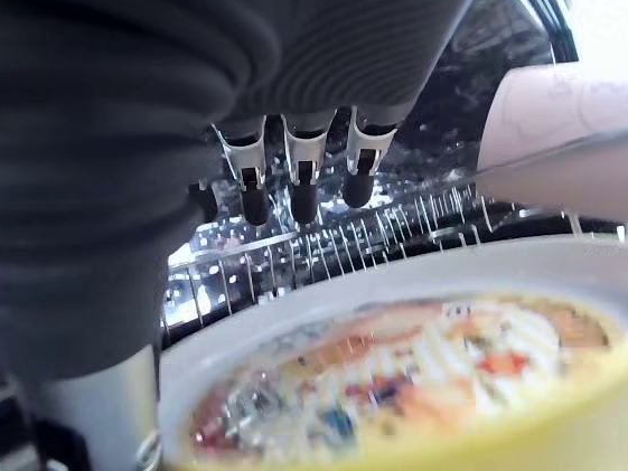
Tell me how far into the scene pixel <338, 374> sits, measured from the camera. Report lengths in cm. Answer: 15.6 cm
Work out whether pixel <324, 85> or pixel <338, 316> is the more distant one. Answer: Pixel <338, 316>
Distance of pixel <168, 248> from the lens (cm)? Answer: 6.5 cm
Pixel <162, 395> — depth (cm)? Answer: 15.1 cm
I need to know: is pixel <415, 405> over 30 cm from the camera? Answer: No
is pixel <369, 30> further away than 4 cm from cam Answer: Yes
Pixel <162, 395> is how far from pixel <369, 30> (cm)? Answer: 15.9 cm
